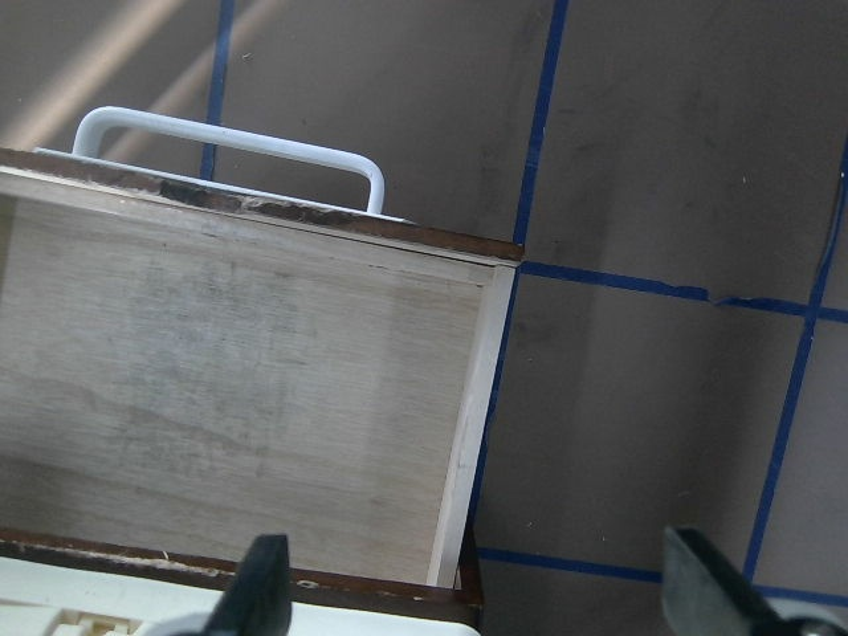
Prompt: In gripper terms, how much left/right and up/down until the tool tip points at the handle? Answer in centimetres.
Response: To face the handle head-on, the hand should translate 18.3cm left and 14.6cm up.

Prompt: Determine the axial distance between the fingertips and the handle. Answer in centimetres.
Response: The forward offset of the handle from the gripper's fingertips along the approach axis is 17.7cm.

